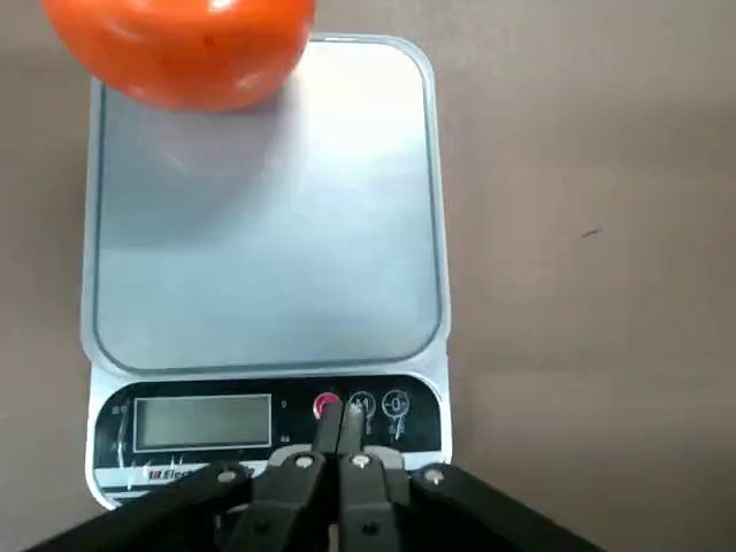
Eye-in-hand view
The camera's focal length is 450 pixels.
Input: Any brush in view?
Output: No.
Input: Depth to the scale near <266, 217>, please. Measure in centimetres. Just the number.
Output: 17.9
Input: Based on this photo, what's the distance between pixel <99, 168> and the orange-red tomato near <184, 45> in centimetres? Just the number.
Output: 7.4
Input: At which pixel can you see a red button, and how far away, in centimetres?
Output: <327, 405>, 14.9 centimetres
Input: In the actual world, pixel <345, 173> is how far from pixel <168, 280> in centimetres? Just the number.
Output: 8.2
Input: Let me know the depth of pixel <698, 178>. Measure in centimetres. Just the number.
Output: 24.7
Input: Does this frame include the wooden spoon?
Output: No.
